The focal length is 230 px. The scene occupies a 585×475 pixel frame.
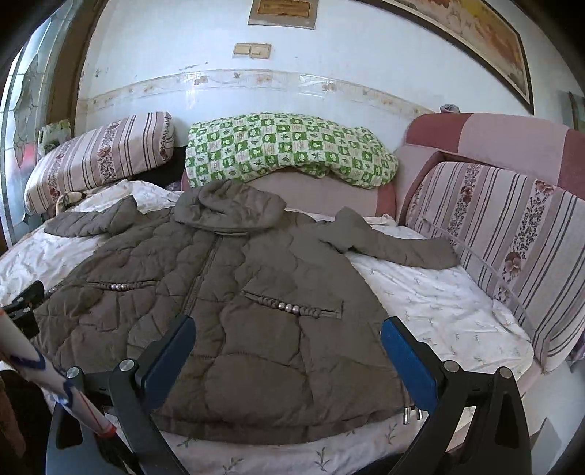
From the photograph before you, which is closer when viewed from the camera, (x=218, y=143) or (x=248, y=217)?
(x=248, y=217)

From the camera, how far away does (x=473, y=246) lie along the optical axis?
460mm

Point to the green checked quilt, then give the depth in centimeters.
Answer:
(285,150), 63.1 centimeters

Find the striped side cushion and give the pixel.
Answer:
(512, 249)

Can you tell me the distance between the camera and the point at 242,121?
0.67 metres

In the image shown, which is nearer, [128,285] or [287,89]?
[128,285]

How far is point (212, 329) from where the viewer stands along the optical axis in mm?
226

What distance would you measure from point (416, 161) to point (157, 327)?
3.209ft

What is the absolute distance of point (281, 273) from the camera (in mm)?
359

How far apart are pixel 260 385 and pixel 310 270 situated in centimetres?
23.1

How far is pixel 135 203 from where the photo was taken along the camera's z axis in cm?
50.3

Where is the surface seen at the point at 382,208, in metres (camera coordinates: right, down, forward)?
(0.345, -0.162, 0.778)

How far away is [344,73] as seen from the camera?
78.6cm

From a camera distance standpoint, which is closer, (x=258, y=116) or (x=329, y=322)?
(x=329, y=322)

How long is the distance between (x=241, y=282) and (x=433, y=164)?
822 mm

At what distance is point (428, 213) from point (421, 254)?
24.2 cm

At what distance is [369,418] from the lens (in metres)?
0.16

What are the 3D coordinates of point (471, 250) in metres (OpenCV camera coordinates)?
(0.495, -0.004, 0.464)

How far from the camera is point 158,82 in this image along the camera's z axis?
729mm
